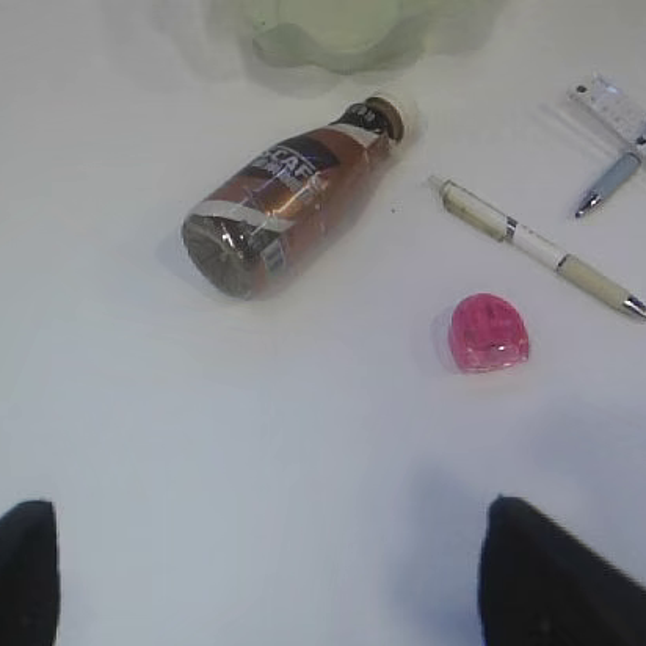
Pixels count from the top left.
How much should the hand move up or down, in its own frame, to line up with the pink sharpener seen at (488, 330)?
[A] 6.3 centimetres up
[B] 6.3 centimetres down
[B] 6.3 centimetres down
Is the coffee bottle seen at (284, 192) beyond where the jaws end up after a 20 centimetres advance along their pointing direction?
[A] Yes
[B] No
[A] Yes
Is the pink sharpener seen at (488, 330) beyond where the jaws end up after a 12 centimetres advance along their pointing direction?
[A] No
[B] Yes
[B] Yes
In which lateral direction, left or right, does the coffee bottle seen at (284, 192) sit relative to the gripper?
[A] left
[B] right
[B] right
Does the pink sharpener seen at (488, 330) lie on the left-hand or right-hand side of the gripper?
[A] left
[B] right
[B] right
